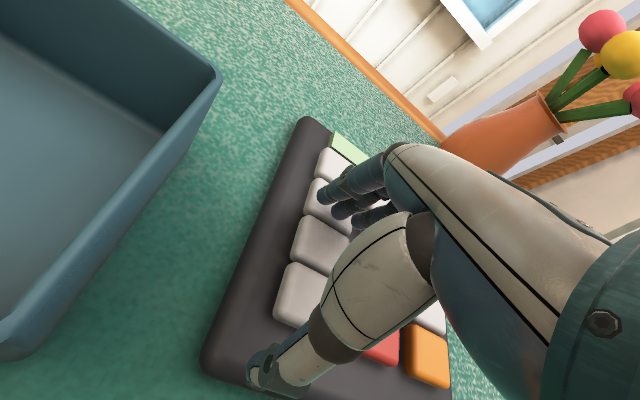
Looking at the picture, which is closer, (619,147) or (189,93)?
(189,93)

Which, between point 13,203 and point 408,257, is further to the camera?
point 13,203

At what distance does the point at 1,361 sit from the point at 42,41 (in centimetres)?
16.9

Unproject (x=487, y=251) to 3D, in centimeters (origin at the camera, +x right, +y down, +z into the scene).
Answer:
(3.6, 1.1, 6.1)

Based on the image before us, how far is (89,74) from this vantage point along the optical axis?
178mm

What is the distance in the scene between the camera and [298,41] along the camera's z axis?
0.378 metres

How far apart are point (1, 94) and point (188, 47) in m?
0.108

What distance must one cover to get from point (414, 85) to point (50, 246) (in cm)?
217.8

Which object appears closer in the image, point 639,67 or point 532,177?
point 639,67

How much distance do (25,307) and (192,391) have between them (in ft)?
0.349

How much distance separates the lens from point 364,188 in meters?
0.154

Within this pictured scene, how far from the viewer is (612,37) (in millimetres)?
328

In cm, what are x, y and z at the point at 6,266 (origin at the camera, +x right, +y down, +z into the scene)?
(-14.4, 3.1, 13.1)

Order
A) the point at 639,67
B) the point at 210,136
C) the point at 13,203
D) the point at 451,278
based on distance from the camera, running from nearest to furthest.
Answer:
the point at 451,278 → the point at 13,203 → the point at 210,136 → the point at 639,67

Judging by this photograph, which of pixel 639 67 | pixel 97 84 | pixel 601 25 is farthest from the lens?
pixel 601 25

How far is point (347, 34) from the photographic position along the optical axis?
1.860 metres

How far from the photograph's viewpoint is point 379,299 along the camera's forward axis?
82mm

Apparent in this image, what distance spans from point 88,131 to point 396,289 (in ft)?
0.663

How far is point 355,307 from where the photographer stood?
0.282 feet

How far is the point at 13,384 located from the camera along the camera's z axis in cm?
11.9

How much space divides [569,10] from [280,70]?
6.744 ft

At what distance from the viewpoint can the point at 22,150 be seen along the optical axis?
15.3 centimetres

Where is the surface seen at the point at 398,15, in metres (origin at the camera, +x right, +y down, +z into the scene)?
(0.473, -1.112, 1.724)
